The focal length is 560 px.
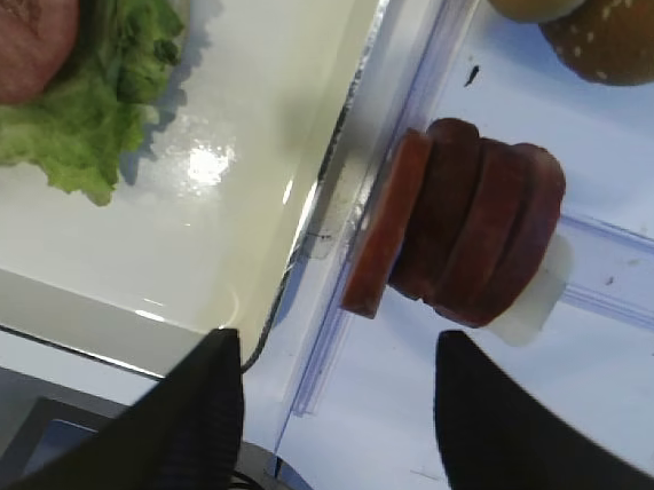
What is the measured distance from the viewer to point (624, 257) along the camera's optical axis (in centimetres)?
22.5

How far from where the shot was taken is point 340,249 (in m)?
0.230

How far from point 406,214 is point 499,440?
78 mm

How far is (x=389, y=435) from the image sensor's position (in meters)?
0.259

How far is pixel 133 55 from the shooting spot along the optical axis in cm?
18.4

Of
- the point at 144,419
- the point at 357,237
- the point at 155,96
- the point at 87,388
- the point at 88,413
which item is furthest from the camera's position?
the point at 88,413

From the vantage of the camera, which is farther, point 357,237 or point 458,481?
point 357,237

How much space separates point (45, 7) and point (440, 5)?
12.8cm

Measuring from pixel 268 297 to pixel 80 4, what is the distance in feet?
0.387

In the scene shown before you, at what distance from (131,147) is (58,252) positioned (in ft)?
0.218

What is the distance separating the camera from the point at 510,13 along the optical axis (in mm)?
152

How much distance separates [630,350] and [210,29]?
0.702ft

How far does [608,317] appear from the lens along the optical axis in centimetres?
23.4

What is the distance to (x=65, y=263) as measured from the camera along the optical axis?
236mm

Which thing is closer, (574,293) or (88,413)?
(574,293)

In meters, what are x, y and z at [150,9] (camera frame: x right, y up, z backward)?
(-0.054, 0.073, -0.172)

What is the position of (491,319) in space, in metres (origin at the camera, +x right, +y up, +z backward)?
(0.050, -0.023, -0.172)

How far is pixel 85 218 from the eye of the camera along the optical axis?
22.9 centimetres

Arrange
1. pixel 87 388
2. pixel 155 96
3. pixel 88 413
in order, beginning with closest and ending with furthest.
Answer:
pixel 155 96 < pixel 87 388 < pixel 88 413

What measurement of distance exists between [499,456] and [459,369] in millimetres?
21

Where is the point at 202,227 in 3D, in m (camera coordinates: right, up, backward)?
(-0.050, 0.007, -0.228)

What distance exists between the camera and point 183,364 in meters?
0.102

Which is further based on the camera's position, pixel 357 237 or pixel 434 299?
pixel 357 237
